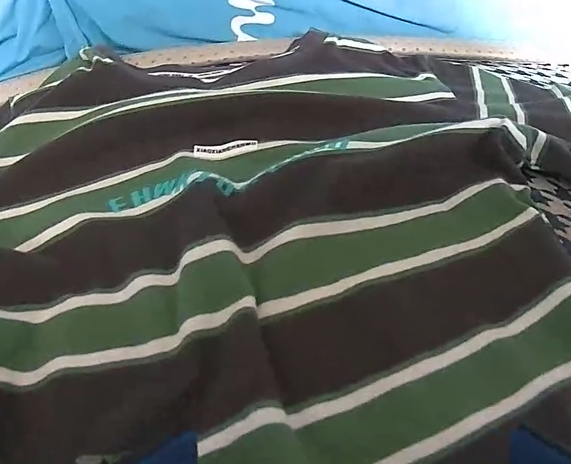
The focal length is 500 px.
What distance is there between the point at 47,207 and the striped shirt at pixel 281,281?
About 14.4 centimetres
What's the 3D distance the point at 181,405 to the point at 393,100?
About 25.2 centimetres
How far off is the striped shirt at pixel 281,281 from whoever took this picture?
About 22.6 centimetres
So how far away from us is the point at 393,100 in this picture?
About 33.9 centimetres
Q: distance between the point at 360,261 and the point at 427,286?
About 3.4 centimetres
